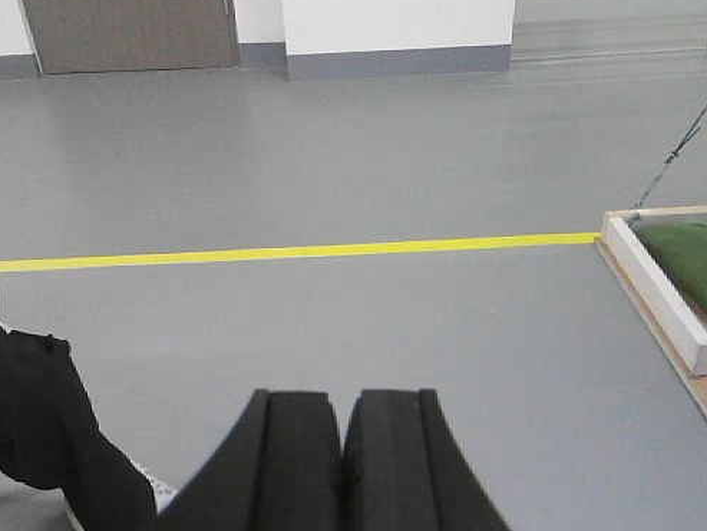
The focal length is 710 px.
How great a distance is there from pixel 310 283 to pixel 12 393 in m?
1.025

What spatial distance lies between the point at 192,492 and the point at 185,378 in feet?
4.704

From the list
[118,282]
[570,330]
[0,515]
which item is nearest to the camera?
[0,515]

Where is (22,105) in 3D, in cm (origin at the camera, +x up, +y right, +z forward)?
(67.6, -139.9, 299.9)

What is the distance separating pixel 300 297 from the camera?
5.580 ft

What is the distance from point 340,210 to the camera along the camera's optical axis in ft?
6.765

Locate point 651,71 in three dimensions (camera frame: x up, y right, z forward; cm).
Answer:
(78.9, 120.9, 290.3)

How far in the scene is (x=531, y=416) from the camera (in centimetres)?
133.9

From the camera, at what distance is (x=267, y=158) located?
7.877 feet

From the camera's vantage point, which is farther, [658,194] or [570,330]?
[658,194]

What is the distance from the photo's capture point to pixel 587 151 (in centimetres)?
231.3

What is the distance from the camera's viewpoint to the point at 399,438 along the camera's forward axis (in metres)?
0.111

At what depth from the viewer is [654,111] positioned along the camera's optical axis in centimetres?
255.4

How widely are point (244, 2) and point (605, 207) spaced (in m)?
1.920

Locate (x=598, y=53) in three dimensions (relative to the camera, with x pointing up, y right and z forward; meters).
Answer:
(0.923, 1.067, 3.114)

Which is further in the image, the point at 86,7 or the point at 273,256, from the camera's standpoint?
the point at 86,7

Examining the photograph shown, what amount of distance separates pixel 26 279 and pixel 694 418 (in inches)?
62.00

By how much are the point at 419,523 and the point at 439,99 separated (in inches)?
110.17

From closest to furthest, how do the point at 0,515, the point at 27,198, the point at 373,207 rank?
the point at 0,515 → the point at 373,207 → the point at 27,198

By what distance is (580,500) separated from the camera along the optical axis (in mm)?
1177

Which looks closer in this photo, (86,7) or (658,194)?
(658,194)

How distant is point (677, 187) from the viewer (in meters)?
2.110

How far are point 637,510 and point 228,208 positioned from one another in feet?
4.531
